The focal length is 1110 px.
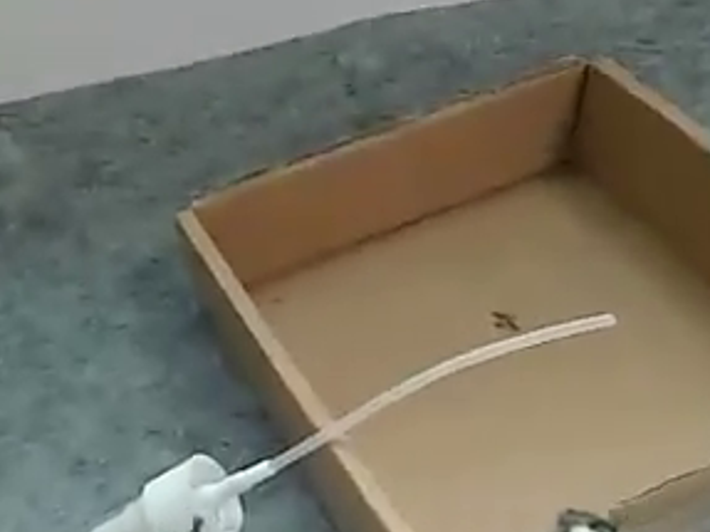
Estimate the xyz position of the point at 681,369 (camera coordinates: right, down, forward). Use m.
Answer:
(0.094, 0.031, 0.334)

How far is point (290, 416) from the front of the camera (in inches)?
11.59

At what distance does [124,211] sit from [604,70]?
0.17m

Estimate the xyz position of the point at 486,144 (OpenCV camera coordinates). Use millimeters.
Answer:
(42, -39, 382)

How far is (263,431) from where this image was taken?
0.32 metres

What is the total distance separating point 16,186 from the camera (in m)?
0.41

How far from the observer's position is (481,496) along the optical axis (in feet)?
1.00

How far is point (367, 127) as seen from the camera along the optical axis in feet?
1.39

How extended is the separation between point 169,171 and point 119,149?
0.083 feet

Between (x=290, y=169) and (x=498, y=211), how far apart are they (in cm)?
7.8

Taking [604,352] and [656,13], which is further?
[656,13]

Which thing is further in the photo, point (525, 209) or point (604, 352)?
point (525, 209)

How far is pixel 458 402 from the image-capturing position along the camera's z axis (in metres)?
0.33

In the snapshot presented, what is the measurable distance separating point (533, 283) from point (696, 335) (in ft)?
0.17

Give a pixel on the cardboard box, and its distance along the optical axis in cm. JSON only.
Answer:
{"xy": [295, 206], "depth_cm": 35.7}

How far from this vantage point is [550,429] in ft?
1.05

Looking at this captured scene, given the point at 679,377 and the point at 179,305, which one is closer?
the point at 679,377

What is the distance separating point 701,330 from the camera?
1.131ft
